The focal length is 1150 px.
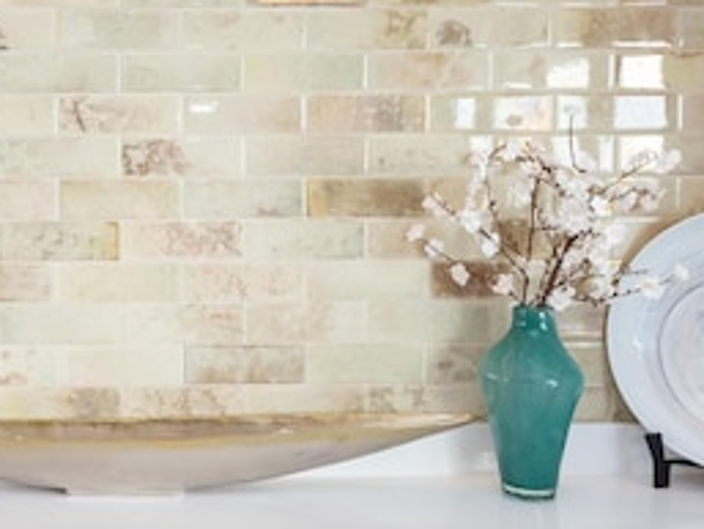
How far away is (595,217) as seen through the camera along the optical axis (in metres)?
1.99

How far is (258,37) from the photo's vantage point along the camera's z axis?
209 centimetres

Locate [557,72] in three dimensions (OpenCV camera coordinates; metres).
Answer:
(0.37, -0.35, 2.17)

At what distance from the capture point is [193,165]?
6.86 ft

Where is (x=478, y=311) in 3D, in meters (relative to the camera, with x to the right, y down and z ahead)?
(0.23, 0.09, 2.18)

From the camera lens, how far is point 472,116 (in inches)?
84.9

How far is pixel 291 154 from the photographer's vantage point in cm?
211

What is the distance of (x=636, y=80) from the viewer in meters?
2.19

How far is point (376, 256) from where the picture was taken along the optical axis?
215cm

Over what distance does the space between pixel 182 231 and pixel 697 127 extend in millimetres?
972

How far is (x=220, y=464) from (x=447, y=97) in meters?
0.78

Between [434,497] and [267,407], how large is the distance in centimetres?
35

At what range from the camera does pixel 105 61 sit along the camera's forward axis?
206cm

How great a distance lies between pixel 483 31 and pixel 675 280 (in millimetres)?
560

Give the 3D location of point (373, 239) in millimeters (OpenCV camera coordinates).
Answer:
(37, -46, 2146)

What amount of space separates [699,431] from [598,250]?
38cm

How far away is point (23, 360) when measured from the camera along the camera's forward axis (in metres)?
2.07

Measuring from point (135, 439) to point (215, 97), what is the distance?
0.64m
